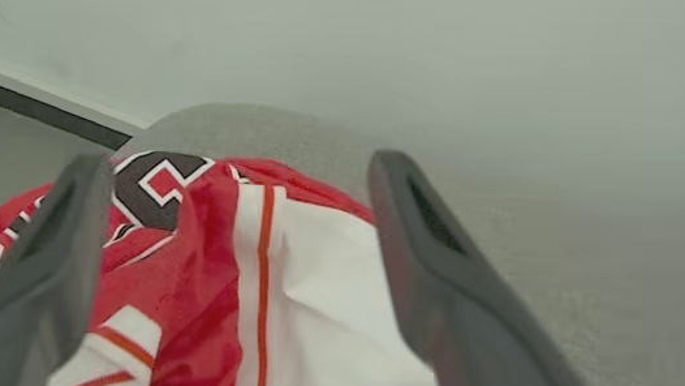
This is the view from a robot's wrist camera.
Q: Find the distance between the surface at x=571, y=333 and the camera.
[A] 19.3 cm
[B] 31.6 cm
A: B
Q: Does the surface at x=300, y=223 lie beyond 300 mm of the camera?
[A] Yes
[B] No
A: B
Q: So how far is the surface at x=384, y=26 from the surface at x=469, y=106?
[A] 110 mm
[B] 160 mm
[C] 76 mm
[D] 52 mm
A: A
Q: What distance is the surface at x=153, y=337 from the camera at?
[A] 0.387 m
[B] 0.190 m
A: B
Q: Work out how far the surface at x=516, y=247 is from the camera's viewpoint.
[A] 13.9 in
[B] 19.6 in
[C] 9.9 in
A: A
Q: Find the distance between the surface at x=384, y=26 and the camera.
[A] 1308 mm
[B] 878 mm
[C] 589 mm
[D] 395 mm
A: C
